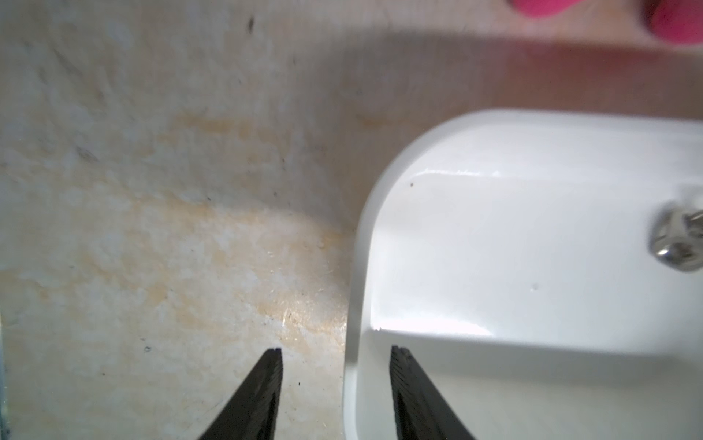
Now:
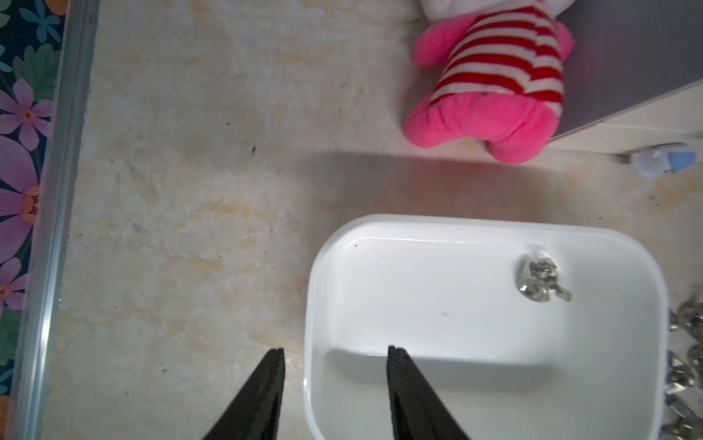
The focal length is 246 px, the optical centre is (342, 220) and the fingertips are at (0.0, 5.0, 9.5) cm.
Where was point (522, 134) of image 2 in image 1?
out of view
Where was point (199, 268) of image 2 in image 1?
[179, 215]
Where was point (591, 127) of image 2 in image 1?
out of view
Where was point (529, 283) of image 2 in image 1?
[677, 244]
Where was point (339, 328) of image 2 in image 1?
[381, 300]
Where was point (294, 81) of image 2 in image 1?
out of view
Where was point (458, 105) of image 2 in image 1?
out of view
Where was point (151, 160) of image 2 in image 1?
[89, 44]
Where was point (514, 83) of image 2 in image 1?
out of view
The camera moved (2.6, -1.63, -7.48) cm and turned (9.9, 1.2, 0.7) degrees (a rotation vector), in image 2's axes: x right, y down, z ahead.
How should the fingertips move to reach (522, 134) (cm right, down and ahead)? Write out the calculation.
In image 1: out of view, so can't triangulate
Depth: about 16.0 cm
Right of the camera: about 11.8 cm
Down from the camera: about -5.3 cm
From the fingertips = (right, down, depth) - fingertips = (11.8, -5.3, 16.0) - (0.0, 5.0, 9.5) = (11.8, -10.3, 6.5) cm
Is that point where the fingertips would close? no
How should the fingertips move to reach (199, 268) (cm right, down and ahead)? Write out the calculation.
In image 1: (179, 215)
Lens distortion: small
With the camera's turn undone = (179, 215) rotated by (-9.9, -1.2, -0.7) degrees = (170, 260)
Shift in x = 170 - 199 = -29 px
Pixels from centre = 170 - 342 = -172 px
Depth = (focal length * move right - pixels from centre * move ahead) / shift = (246 * 2.6 - (-172) * (-7.48)) / (-29) = (639.6 - 1286.56) / (-29) = -646.96 / (-29) = 22.3 cm
Right of the camera: about -12.9 cm
Down from the camera: about 4.0 cm
From the fingertips = (right, down, depth) - fingertips = (-12.9, 4.0, 22.3) - (0.0, 5.0, 9.5) = (-12.9, -1.0, 12.8) cm
Is that point where the fingertips would close? no
